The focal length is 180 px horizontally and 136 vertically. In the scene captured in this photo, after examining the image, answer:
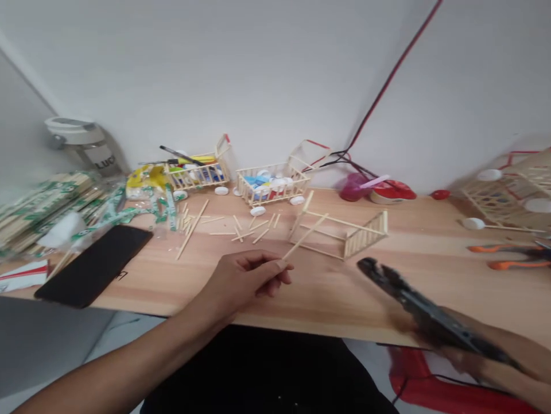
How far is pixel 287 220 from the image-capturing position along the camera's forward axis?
394 mm

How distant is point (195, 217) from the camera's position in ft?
1.19

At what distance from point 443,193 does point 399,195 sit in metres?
0.11

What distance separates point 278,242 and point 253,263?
11.8 cm

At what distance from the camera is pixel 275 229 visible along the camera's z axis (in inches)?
14.54

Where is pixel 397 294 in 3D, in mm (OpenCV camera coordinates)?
(127, 124, 220)

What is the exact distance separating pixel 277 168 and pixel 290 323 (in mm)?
372

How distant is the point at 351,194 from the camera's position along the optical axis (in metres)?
0.47

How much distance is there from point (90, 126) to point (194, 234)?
0.35 metres

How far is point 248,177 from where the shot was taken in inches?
15.58

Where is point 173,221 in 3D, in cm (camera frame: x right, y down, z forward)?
(-20.6, 3.8, 33.9)

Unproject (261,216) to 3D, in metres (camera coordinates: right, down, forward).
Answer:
(-0.033, 0.028, 0.392)

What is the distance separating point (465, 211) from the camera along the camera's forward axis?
49.4 centimetres

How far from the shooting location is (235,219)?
1.226 feet

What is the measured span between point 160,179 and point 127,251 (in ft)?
0.72

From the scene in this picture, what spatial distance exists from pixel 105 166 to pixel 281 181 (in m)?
0.41

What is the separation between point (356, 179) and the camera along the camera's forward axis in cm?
47.4

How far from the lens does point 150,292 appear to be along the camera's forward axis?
0.752 feet
